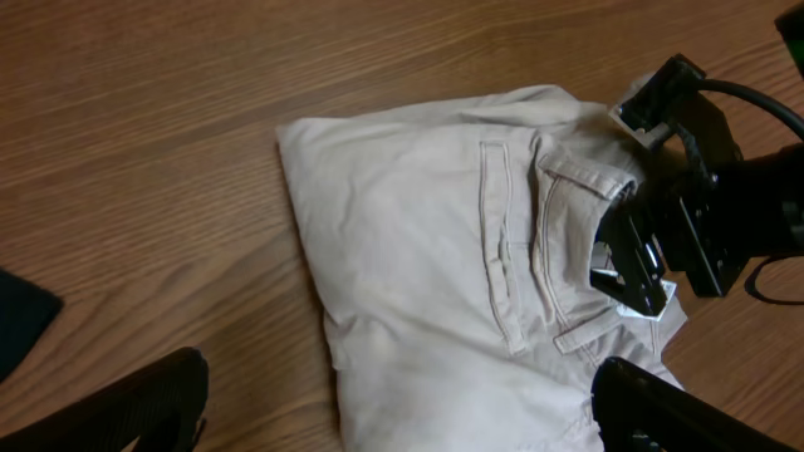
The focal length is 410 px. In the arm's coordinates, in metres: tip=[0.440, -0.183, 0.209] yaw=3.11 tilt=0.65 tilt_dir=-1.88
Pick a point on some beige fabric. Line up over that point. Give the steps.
Beige fabric: pixel (454, 192)
Going straight down, the gripper lands at: (344, 321)
Error right in the image ≈ 0.076 m
Error up in the image ≈ 0.094 m
Image right, in the arm's axes = (cos(yaw), sin(yaw)) = (cos(3.11), sin(3.11)) = (-1.000, 0.032)
Image up, in the arm's axes = (-sin(yaw), cos(yaw)) = (-0.032, -1.000)
Move = error right · image right + error up · image up = 0.076 · (-1.000, 0.032) + 0.094 · (-0.032, -1.000) = (-0.079, -0.092) m
New position = tip + move = (0.440, -0.183) + (-0.079, -0.092) = (0.361, -0.275) m
Distance to move = √((-0.079)² + (-0.092)²) = 0.121 m
Already lined up (within 0.02 m)? 0.121 ≥ 0.02, so no
